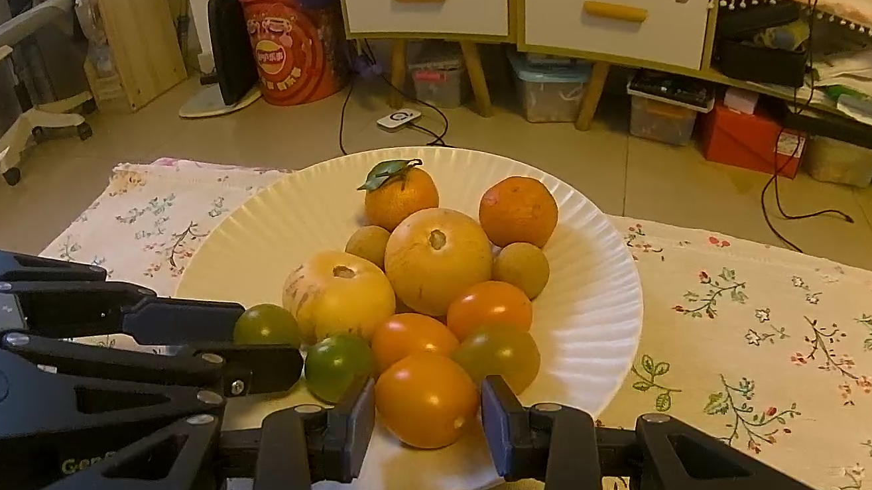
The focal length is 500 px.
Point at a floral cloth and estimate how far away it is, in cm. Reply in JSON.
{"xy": [823, 368], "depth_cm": 18.8}
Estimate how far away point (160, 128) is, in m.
1.277
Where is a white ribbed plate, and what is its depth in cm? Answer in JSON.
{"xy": [587, 314], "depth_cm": 20.1}
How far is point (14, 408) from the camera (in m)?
0.074
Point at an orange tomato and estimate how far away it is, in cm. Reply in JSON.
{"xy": [425, 398], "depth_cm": 15.9}
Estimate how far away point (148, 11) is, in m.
1.347
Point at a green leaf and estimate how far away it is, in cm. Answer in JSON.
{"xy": [388, 170], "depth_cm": 24.4}
